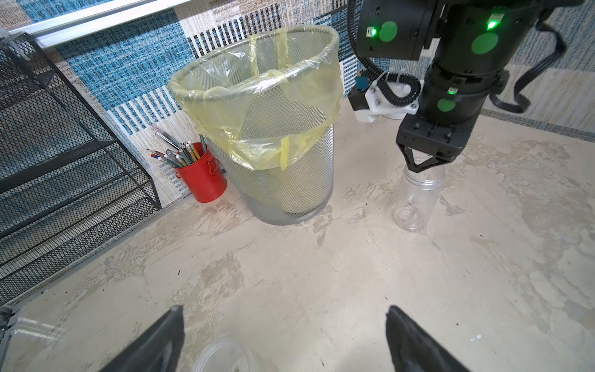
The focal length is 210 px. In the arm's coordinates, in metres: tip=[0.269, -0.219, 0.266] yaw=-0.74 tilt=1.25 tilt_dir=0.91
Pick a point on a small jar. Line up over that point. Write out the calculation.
Small jar: pixel (407, 214)
Going straight down, the gripper lands at: (331, 363)
Error right in the picture ≈ 0.160 m
Error up in the picture ≈ 0.182 m
Picture right, in the arm's axes = (cos(yaw), sin(yaw)) = (cos(-0.74), sin(-0.74)) = (0.738, -0.674)
Picture up, in the arm's axes = (-sin(yaw), cos(yaw)) = (0.674, 0.738)
Move = error right · picture right + error up · picture up = 0.160 · (0.738, -0.674) + 0.182 · (0.674, 0.738) = (0.241, 0.026) m
Goal = tip + move = (0.269, -0.219) + (0.241, 0.026) = (0.510, -0.193) m
Distance to move = √(0.241² + 0.026²) = 0.242 m
Lined up already (within 0.02 m)? 0.242 ≥ 0.02, so no
